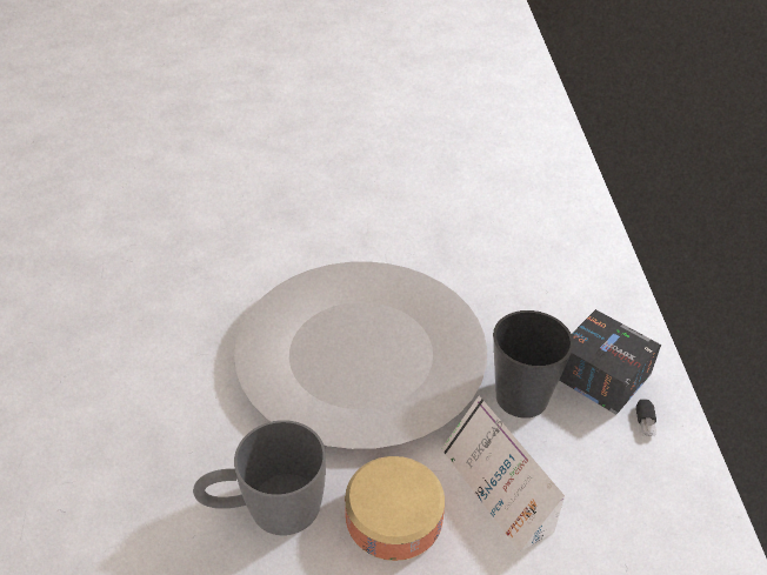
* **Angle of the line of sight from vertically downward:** 47 deg
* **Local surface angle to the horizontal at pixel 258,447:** 86 deg
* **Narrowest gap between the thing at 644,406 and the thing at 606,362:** 0.9 cm
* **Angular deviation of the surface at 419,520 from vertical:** 90 deg
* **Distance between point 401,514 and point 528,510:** 10.8 cm
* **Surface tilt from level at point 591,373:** 89 deg
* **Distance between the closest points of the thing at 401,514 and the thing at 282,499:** 1.9 cm
